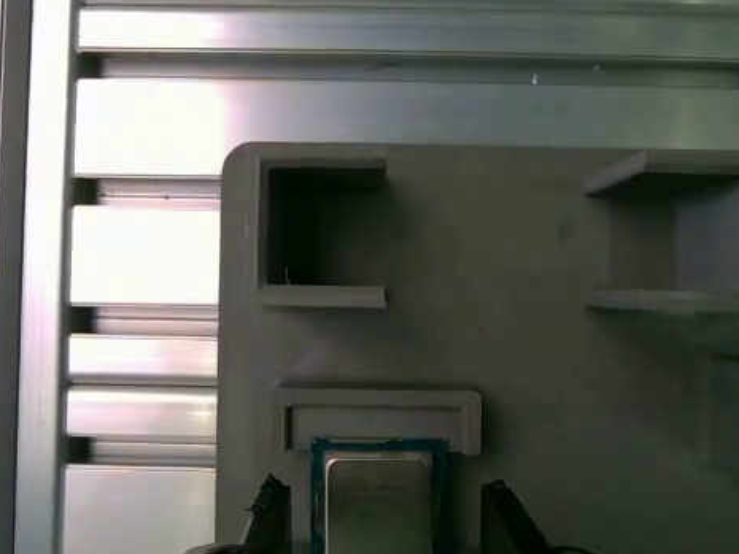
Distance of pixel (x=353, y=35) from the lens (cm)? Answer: It's roughly 19.4 centimetres from the lens.
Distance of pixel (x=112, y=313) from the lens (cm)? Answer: It's roughly 19.4 centimetres from the lens.
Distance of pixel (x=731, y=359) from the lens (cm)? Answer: It's roughly 17.9 centimetres from the lens.
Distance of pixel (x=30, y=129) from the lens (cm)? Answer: It's roughly 19.2 centimetres from the lens.
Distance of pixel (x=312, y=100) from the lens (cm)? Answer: It's roughly 19.3 centimetres from the lens.
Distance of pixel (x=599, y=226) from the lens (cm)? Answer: It's roughly 18.8 centimetres from the lens.
